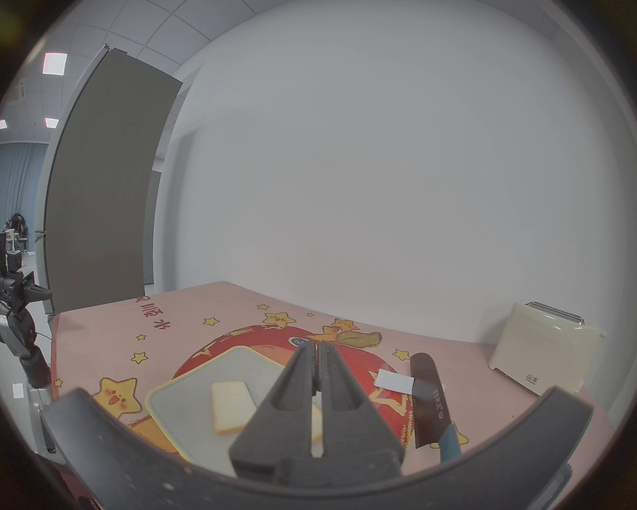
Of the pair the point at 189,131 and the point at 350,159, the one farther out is the point at 189,131.
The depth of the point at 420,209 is 40.6 cm.
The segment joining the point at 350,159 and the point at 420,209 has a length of 25.1 cm.
